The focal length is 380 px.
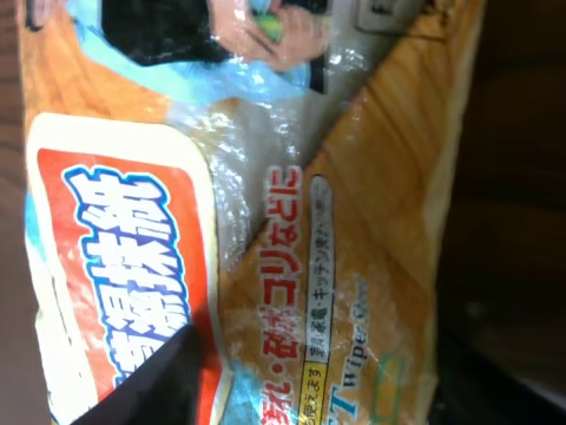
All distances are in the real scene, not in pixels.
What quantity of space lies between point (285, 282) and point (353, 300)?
0.041ft

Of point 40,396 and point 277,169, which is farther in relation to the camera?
point 40,396

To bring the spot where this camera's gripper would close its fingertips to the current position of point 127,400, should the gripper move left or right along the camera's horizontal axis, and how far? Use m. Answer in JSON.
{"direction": "left", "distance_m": 0.027}

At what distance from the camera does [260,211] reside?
0.068 metres

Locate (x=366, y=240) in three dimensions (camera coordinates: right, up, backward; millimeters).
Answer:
(15, -5, -67)

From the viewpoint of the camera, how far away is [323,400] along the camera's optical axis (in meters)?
0.074

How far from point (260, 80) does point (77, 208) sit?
0.048 metres

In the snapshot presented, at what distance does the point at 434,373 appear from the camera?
0.251 feet

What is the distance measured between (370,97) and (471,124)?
3.2cm

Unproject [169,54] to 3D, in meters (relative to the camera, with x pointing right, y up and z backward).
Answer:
(-0.020, 0.027, -0.067)

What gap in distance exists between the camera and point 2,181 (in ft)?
0.612

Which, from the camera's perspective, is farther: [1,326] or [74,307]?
[1,326]

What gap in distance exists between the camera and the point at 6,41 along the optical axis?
0.160 meters

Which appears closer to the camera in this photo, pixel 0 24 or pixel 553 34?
pixel 553 34

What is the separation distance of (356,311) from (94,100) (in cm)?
6.3

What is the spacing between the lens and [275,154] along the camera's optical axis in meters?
0.065

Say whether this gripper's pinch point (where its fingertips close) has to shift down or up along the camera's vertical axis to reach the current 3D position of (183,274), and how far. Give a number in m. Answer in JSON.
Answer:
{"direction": "up", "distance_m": 0.022}

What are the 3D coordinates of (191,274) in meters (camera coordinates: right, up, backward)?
(-0.018, -0.012, -0.077)

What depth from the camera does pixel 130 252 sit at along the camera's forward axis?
0.080m

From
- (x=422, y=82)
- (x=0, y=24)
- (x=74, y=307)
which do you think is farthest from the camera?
(x=0, y=24)

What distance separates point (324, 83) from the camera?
61mm

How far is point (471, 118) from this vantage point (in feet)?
0.262

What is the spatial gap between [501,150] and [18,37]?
18.0 cm

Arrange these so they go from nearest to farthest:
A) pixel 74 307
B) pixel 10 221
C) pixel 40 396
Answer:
pixel 74 307 → pixel 10 221 → pixel 40 396

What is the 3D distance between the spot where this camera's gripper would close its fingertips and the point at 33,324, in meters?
0.173

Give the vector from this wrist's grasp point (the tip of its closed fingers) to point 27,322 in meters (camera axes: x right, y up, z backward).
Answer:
(-0.138, -0.024, -0.110)
